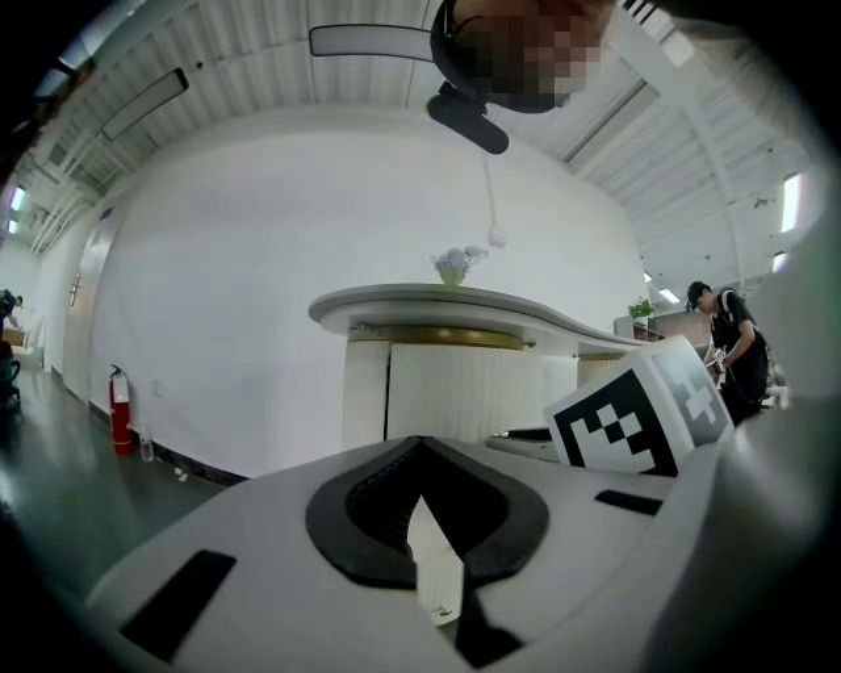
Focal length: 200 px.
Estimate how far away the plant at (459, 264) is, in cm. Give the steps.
Physical size ~ 17.1 cm
Opposite edges: (439, 273), (486, 253)
Size in the image = sqrt((486 - 439)**2 + (273 - 253)**2) = 51 px
Depth = focal length * physical size / size in the image = 200 * 17.1 / 51 = 67.1 cm
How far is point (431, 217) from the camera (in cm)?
89.9
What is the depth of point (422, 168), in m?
0.933
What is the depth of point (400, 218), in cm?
86.8
